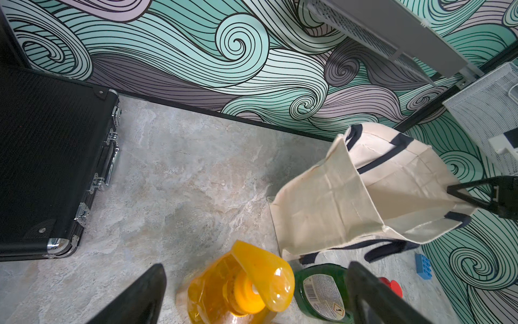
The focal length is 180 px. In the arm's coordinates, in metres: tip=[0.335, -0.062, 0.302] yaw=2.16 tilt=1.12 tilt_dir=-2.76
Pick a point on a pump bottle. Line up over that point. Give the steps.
Pump bottle: at (238, 286)
Spot straight below the gripper: (211, 283)
Offset right in the image ≈ 0.016 m
Offset up in the image ≈ -0.003 m
Image right, in the arm's axes = (cos(yaw), sin(yaw)) = (cos(2.16), sin(2.16)) = (-0.556, 0.831)
Image up, in the arm's axes = (-sin(yaw), cos(yaw)) = (-0.831, -0.556)
Move = offset right × image right + offset up × image up = 0.016 × (-0.556, 0.831) + (-0.003) × (-0.831, -0.556) = (-0.006, 0.015) m
New position = tip + move = (0.335, -0.062) + (-0.006, 0.015) = (0.329, -0.047) m
Length of the move = √((-0.006)² + 0.015²) = 0.016 m
Lined up before the move (within 0.02 m)? 0.016 < 0.02, so yes
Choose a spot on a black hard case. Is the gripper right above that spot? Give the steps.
Black hard case: at (47, 162)
Spot straight below the gripper: (211, 283)
Offset right in the image ≈ -0.242 m
Offset up in the image ≈ 0.147 m
Image right, in the arm's axes = (cos(yaw), sin(yaw)) = (cos(2.16), sin(2.16)) = (-0.556, 0.831)
Image up, in the arm's axes = (-sin(yaw), cos(yaw)) = (-0.831, -0.556)
Move = offset right × image right + offset up × image up = -0.242 × (-0.556, 0.831) + 0.147 × (-0.831, -0.556) = (0.012, -0.283) m
New position = tip + move = (0.335, -0.062) + (0.012, -0.283) = (0.347, -0.345) m
Length of the move = √(0.012² + (-0.283)²) = 0.283 m
Lined up (within 0.02 m)? 0.283 ≥ 0.02, so no
